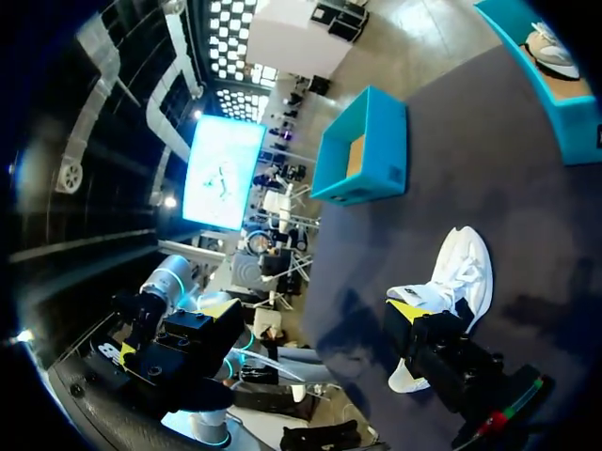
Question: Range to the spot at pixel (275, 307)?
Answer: 4.39 m

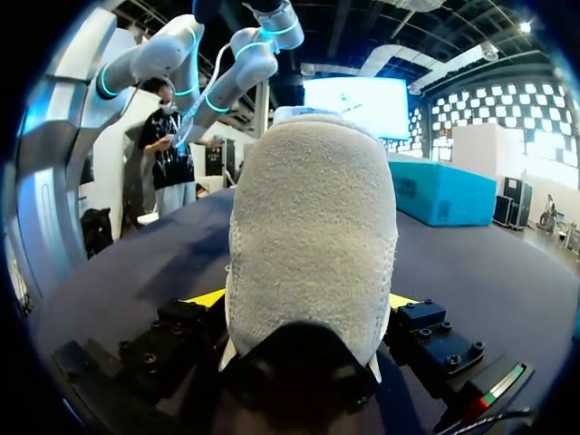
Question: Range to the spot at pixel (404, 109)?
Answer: 1.30 m

